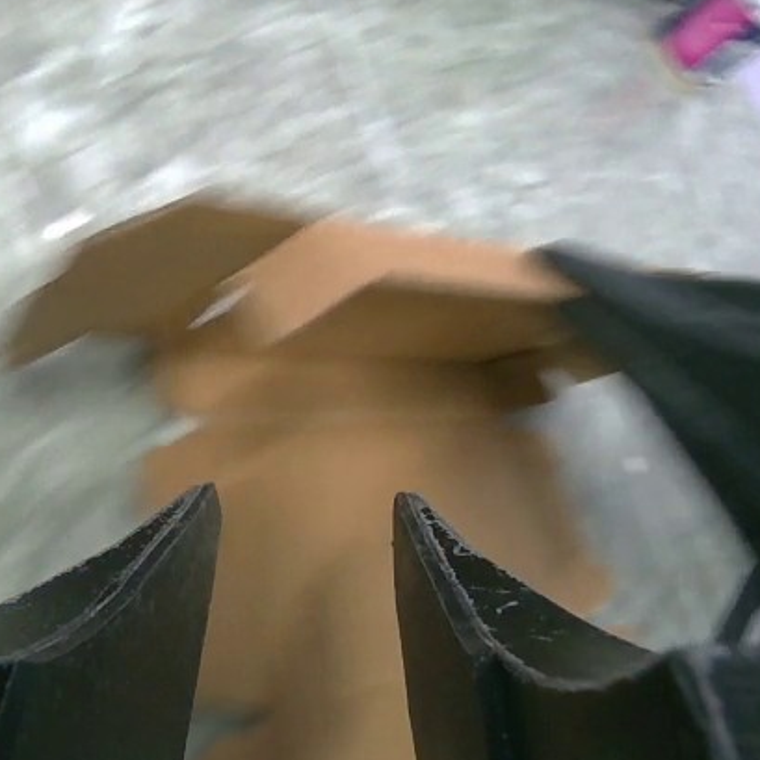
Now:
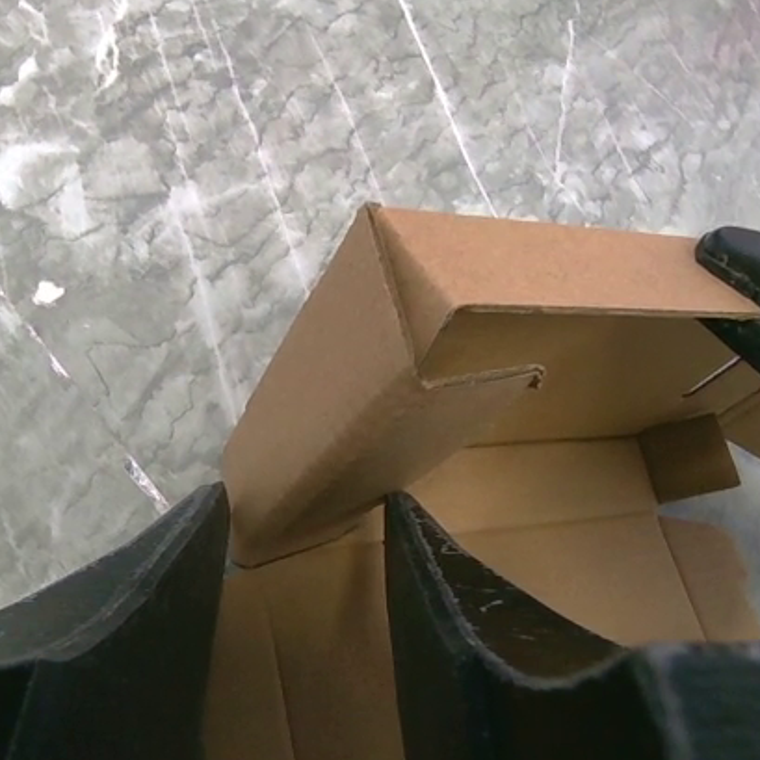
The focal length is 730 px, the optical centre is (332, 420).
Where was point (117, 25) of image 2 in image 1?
[127, 32]
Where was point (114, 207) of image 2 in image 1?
[116, 170]
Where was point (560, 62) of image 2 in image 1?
[466, 110]
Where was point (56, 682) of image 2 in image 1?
on the gripper
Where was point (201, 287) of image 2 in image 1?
hidden
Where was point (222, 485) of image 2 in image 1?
moved
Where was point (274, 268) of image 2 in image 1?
hidden
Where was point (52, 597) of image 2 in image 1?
on the gripper
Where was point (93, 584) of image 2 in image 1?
on the gripper
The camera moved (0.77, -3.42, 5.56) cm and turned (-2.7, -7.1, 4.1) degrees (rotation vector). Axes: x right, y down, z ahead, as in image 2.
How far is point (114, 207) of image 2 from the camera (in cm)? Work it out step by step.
Same point in image 1: (116, 170)
Lens distortion: small
Corrected for the turn = (116, 170) rotated by (2.7, 7.1, -4.1) degrees = (190, 152)
Disparity in x = 190 − 114 = 76 px
Pixels from centre = 190 − 332 = -142 px
Depth = (focal length × move right − pixels from centre × move ahead) ÷ disparity = (730 × 0.77 − (-142) × 5.56) ÷ 76 = (562.1 − (-789.52)) ÷ 76 = 1351.62 ÷ 76 = 17.8 cm
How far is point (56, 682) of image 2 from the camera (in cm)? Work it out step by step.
Same point in image 1: it moves with the camera, so can't triangulate
Estimated depth ≈ 6.0 cm
